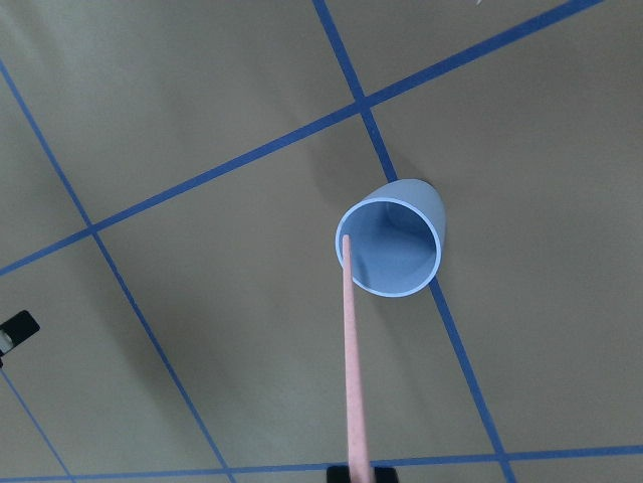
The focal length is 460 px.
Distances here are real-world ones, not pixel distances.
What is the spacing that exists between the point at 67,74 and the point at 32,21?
6.7cm

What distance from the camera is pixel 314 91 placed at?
1.403ft

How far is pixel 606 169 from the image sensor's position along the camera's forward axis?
1.191 ft

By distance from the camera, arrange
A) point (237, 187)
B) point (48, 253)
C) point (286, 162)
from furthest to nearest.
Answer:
point (48, 253) → point (237, 187) → point (286, 162)

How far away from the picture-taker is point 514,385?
0.46 metres

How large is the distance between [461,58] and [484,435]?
15.02 inches

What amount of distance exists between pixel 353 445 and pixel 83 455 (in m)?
0.87

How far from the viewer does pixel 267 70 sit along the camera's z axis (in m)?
0.44

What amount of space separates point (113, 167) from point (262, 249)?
0.21 meters

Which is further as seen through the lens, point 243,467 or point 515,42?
point 243,467

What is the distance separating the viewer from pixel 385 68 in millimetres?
397

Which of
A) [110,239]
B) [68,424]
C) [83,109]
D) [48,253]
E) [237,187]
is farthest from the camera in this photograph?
[68,424]

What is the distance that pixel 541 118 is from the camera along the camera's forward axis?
0.37 meters

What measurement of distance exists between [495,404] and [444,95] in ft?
1.03

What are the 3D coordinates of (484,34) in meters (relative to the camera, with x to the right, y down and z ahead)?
(0.126, -0.159, 0.360)

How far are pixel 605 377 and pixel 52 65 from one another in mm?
664

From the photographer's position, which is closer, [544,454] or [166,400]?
[544,454]

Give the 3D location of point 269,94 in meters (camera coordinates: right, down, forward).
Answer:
(-0.051, -0.140, 0.445)

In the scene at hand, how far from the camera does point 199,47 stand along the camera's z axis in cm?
45.4

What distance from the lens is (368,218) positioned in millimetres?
406

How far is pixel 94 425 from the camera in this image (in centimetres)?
78.7

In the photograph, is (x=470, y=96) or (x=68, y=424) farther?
(x=68, y=424)

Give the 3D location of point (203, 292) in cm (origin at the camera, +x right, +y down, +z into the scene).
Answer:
(-14.8, 6.5, 57.6)
